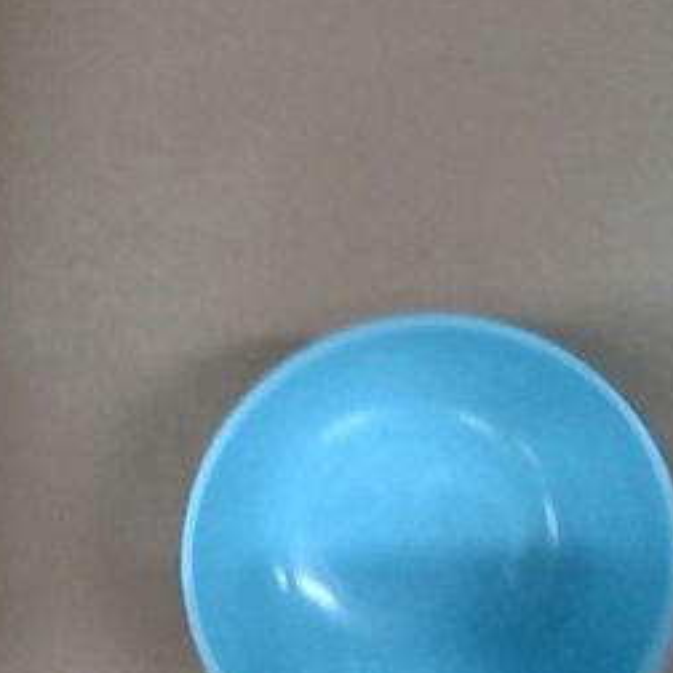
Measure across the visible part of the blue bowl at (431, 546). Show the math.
Real size ≈ 13.6 cm
Edge pixels: (196, 635), (671, 481)
Apparent size = √((671 − 196)² + (635 − 481)²) = 499 px
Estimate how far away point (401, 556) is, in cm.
31.6
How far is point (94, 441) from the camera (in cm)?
33.2
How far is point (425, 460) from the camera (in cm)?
31.1
